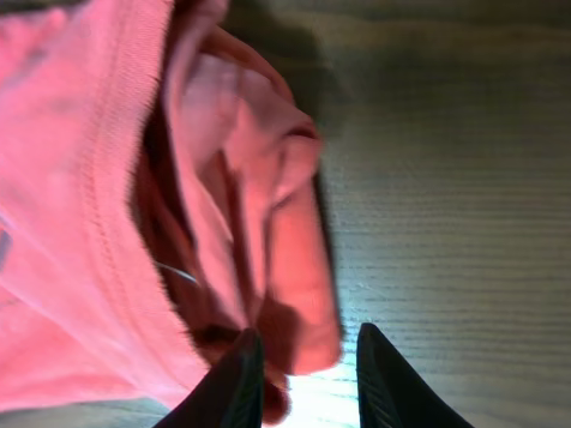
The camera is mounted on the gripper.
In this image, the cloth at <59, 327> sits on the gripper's left.
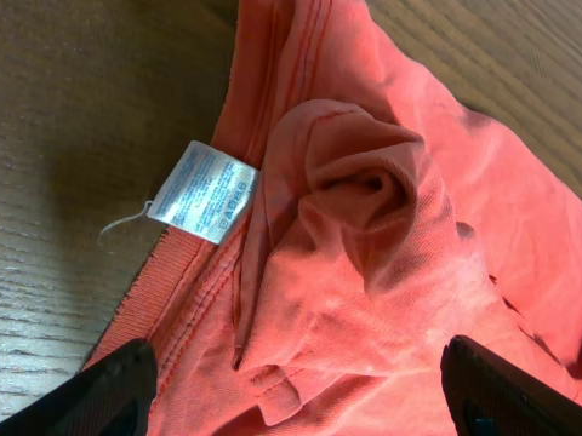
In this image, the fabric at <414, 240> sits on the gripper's right.
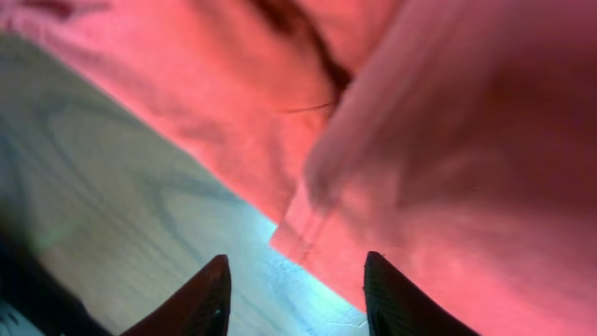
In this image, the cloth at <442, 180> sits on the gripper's right.
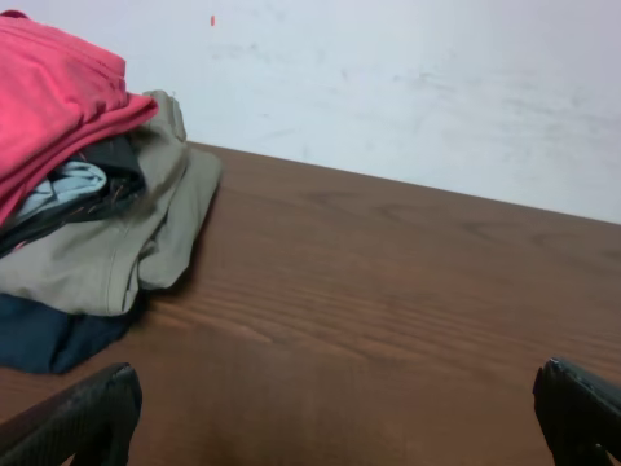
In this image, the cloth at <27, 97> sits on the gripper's left.
